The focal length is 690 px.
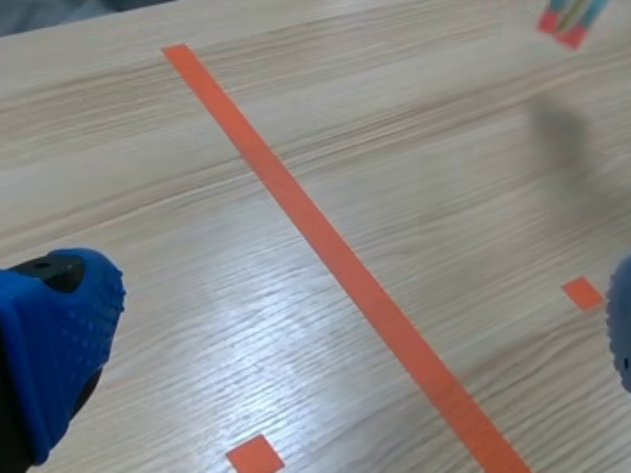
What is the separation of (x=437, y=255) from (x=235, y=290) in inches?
4.87

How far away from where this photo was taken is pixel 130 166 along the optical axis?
1.448ft

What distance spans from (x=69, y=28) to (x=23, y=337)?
0.51 m

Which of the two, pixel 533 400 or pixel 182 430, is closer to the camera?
pixel 182 430

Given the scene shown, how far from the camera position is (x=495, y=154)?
1.594 ft

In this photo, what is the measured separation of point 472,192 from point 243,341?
0.19 m

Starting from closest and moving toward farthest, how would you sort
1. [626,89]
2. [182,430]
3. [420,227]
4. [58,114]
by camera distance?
[182,430] → [420,227] → [58,114] → [626,89]

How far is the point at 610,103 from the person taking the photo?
54.3cm

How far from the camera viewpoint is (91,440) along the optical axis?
31.3 centimetres

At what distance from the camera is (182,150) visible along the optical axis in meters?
0.46

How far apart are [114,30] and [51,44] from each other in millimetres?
50

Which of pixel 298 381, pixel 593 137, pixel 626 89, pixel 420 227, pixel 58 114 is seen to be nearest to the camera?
pixel 298 381

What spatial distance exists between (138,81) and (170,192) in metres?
0.12

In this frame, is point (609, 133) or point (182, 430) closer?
point (182, 430)

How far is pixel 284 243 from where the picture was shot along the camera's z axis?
408mm

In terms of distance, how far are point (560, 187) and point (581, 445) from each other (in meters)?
0.20

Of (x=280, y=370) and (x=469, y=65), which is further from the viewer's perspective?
(x=469, y=65)

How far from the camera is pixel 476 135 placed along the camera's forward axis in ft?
1.64

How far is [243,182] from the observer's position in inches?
17.36

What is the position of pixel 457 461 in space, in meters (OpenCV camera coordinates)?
(0.067, 0.107, 0.323)

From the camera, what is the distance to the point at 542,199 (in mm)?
458

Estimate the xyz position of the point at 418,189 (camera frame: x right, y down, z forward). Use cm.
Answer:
(6.8, -3.1, 45.3)

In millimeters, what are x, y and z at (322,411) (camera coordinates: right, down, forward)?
(3, 86, 334)
